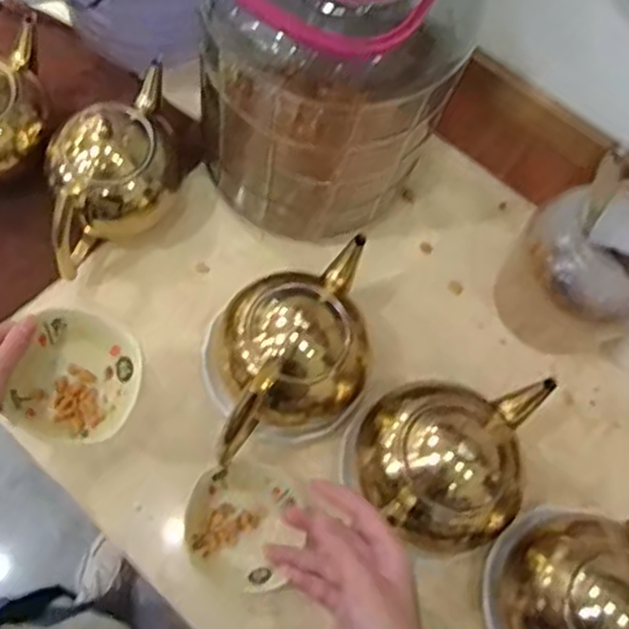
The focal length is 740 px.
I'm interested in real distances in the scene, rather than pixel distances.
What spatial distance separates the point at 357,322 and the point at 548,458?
0.214m

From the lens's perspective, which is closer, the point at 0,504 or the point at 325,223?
the point at 325,223

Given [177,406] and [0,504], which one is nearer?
[177,406]

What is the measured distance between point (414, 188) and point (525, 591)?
38.8 cm

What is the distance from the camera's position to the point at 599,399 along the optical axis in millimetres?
744

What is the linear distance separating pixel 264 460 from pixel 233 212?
239 mm

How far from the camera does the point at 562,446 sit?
0.716 m

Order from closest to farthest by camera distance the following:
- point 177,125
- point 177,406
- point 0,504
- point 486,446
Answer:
point 486,446 → point 177,406 → point 177,125 → point 0,504

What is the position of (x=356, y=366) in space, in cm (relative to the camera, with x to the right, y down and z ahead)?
(3.4, 4.1, 63.3)

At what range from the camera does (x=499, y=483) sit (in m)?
0.598

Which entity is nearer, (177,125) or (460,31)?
(460,31)

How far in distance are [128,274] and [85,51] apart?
0.923 ft

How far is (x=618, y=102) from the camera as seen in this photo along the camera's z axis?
65.1 cm

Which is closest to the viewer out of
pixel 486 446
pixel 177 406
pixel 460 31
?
pixel 460 31

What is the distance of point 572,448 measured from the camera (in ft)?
2.354

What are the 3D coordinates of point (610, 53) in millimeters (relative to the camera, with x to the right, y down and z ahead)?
(249, -222, 634)

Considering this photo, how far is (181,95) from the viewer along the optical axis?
746 millimetres

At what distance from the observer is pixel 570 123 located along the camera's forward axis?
70.6cm

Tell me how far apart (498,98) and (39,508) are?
3.525 feet

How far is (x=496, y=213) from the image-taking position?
789 mm

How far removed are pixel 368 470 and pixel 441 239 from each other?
0.265m

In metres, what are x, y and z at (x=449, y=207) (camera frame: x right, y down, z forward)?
(0.141, -0.114, 0.788)

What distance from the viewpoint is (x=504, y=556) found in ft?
2.105
